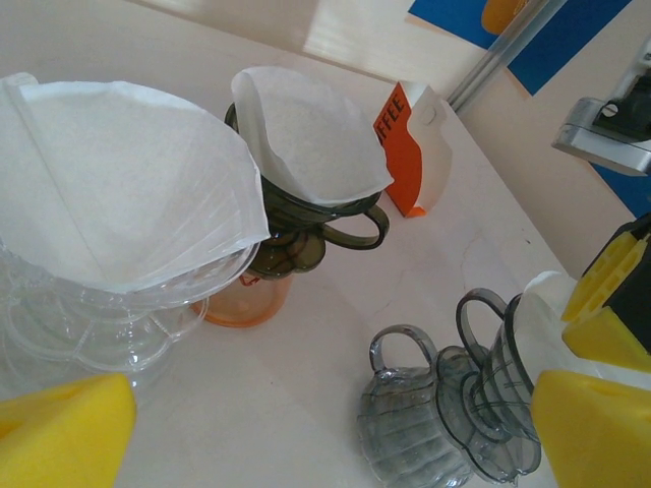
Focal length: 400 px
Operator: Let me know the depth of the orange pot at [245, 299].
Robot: 35 centimetres from the camera.
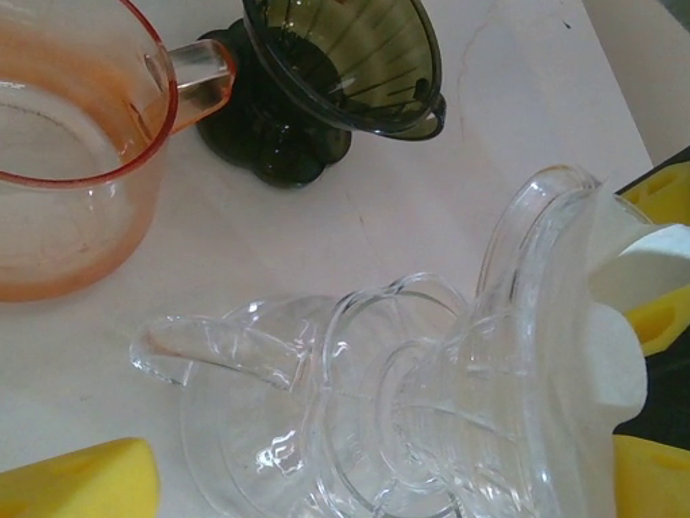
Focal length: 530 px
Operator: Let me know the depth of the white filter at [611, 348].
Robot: 9 centimetres from the camera.
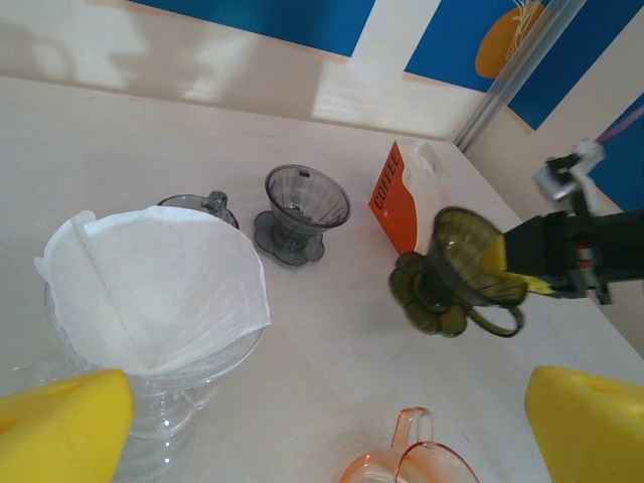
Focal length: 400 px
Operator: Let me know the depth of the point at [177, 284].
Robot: 24 centimetres from the camera.
